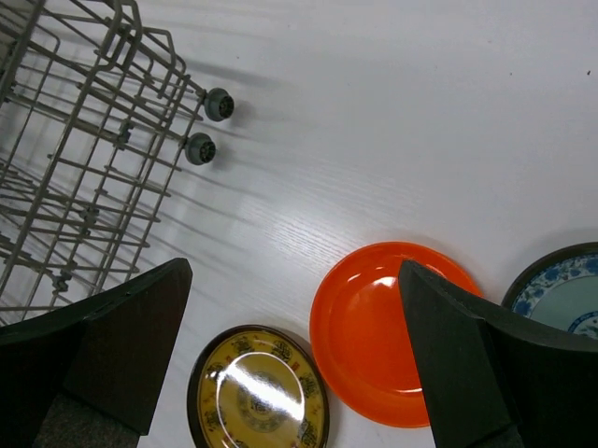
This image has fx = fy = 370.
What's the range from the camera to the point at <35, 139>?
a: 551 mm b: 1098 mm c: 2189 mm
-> a: 551 mm
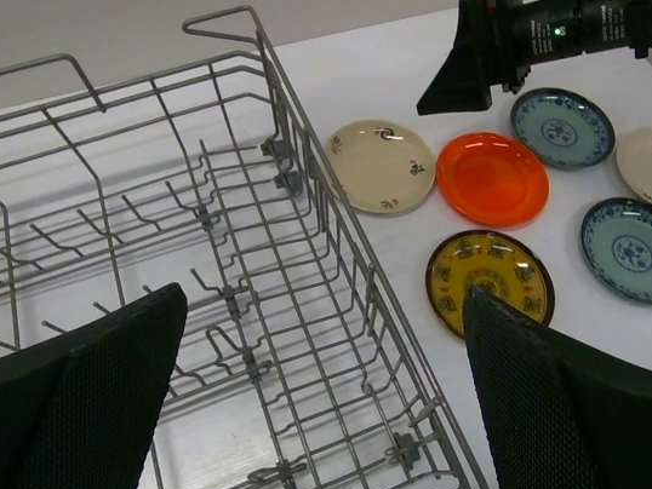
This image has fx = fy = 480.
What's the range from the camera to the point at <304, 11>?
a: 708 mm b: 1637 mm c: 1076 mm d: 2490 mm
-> a: 708 mm
